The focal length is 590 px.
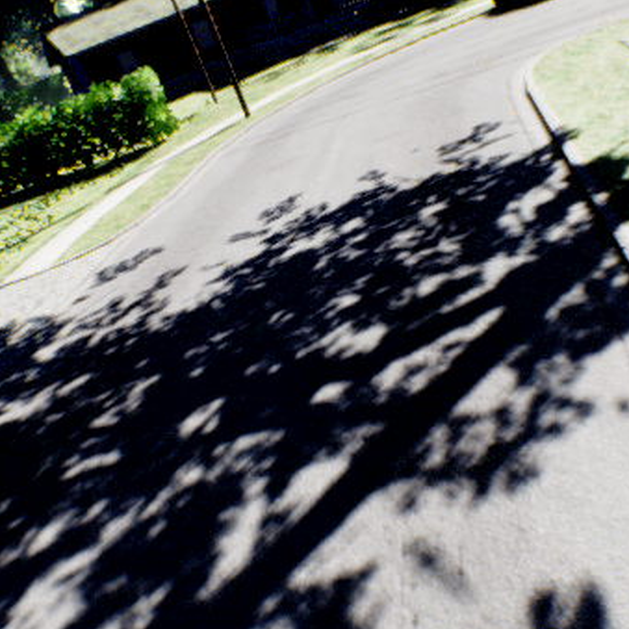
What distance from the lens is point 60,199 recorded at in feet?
65.6

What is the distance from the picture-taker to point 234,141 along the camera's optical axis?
59.4ft

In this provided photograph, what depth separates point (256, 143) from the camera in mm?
16759

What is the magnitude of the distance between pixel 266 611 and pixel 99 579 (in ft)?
5.39

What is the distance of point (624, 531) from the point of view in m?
4.01

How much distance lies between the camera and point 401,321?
675cm

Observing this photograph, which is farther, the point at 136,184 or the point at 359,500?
the point at 136,184

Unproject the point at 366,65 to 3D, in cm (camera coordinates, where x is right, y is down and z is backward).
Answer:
(193, -934, -2139)

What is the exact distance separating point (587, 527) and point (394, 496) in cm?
136

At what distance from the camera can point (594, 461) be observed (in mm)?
4486

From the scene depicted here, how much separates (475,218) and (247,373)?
3.84 m

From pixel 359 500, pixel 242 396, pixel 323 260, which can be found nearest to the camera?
pixel 359 500

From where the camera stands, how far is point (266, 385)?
665 centimetres

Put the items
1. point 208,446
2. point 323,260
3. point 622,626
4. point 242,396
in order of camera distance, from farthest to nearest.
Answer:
point 323,260, point 242,396, point 208,446, point 622,626

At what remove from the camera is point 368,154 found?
12.2 metres

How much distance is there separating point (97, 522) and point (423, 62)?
1688 cm

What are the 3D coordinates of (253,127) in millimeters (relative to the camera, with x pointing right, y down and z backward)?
(-2039, -6228, -18997)

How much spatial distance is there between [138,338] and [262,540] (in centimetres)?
460

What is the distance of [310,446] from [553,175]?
5.55 meters

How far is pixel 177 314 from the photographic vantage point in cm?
892

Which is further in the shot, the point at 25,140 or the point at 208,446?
the point at 25,140

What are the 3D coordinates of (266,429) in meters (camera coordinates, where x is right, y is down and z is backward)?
(-0.49, 1.11, -6.02)

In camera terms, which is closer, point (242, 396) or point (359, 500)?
point (359, 500)
